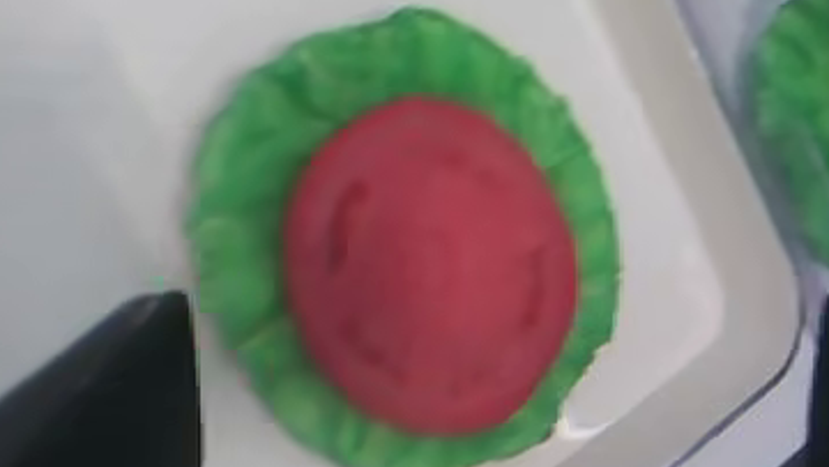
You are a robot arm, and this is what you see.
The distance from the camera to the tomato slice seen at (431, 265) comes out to 0.254 m.
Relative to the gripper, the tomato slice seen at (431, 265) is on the left.
